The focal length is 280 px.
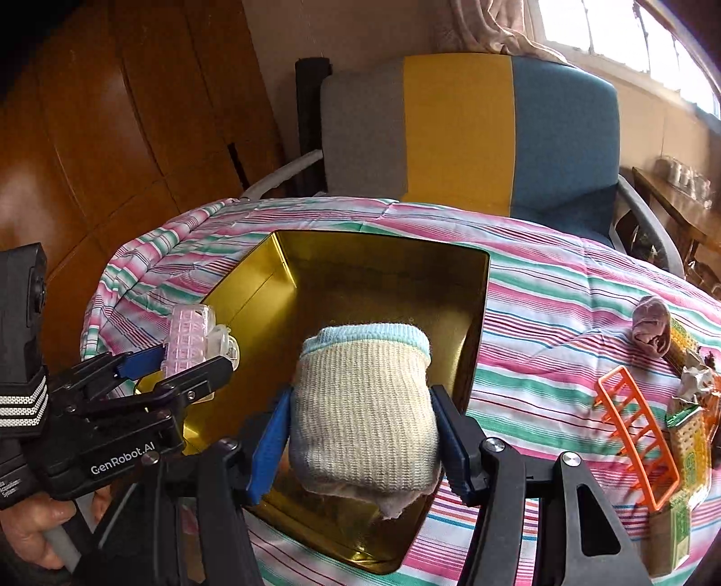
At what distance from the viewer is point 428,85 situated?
2.148ft

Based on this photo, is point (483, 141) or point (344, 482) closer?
point (344, 482)

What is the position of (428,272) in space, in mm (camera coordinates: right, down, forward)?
(75, -48, 293)

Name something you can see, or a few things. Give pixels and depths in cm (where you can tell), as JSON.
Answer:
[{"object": "pink crumpled cloth", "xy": [650, 326]}, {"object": "orange rack", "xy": [636, 437]}, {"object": "rolled cream sock", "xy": [362, 405], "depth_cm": 9.6}, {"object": "striped tablecloth", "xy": [563, 315], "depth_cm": 23.9}]

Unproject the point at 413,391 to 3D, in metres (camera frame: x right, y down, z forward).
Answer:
(0.020, 0.028, 0.100)

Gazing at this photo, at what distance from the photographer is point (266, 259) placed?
1.140 feet

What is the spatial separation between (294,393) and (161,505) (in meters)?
0.070

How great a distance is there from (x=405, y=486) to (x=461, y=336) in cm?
18.9

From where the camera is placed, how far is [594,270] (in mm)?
272

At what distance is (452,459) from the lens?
0.079 meters

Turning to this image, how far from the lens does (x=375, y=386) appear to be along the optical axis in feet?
0.326

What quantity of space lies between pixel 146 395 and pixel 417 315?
9.37 inches

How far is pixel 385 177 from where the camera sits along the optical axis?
3.075ft

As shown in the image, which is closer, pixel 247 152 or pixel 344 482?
pixel 344 482

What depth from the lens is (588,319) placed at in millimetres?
229

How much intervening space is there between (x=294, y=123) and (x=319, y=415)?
1.627 m

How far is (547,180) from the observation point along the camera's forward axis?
0.640 meters
